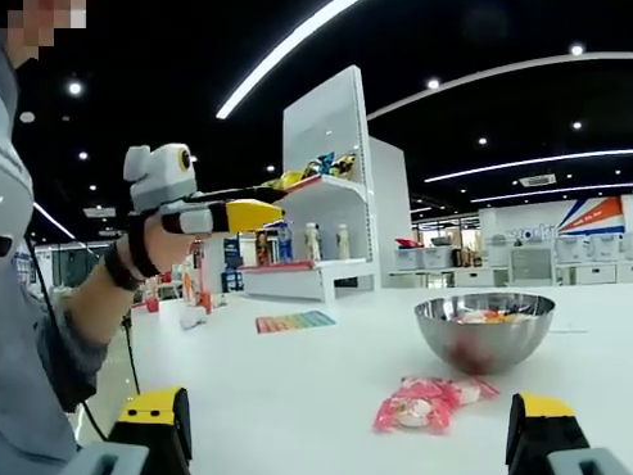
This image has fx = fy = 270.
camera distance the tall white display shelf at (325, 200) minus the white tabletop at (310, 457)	1.25 meters
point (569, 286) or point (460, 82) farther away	point (460, 82)
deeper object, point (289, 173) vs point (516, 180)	point (516, 180)
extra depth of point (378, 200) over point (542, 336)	3.05 meters
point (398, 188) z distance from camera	3.67 meters
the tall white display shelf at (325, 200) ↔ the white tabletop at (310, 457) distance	1.30 meters
